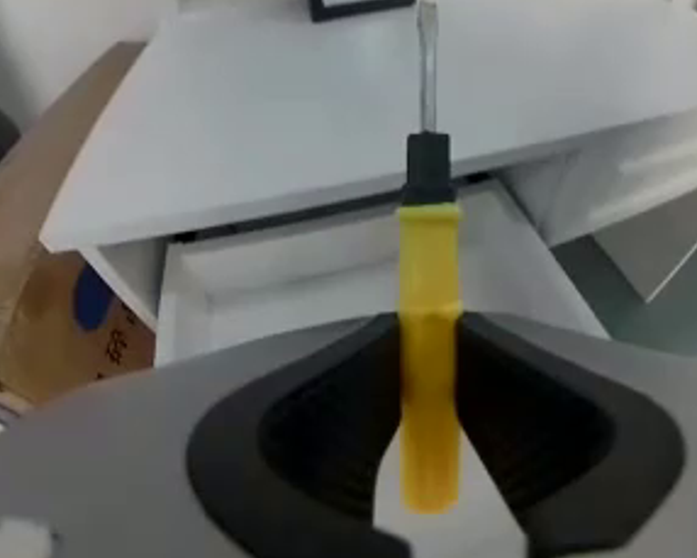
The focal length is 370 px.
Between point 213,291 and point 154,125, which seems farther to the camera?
point 213,291

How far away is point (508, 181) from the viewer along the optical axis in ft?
1.24

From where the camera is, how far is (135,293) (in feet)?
1.02

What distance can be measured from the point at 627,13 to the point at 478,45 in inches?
13.66

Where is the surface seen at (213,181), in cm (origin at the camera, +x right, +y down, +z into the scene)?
(-8.7, -5.7, 22.8)

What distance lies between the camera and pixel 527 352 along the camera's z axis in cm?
8.3

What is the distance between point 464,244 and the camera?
42.4cm

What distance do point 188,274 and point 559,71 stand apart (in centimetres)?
41.2

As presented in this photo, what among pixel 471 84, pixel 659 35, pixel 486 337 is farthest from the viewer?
pixel 659 35

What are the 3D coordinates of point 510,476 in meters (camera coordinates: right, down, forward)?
(0.040, 0.055, 0.095)

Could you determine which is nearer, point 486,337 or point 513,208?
point 486,337

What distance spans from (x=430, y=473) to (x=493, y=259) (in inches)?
12.58

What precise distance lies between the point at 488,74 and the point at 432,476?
0.30m

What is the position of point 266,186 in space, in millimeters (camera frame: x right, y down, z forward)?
(-50, -54, 222)

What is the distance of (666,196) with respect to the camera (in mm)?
364

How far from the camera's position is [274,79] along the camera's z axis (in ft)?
0.97

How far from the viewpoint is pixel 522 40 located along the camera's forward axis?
31.5cm

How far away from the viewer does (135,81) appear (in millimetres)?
315

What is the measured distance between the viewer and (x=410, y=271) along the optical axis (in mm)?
118

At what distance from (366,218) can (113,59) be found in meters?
0.57

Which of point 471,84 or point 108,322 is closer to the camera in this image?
point 471,84

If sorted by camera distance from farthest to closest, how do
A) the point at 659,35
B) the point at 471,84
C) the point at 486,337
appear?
the point at 659,35, the point at 471,84, the point at 486,337

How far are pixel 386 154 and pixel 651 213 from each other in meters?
0.90
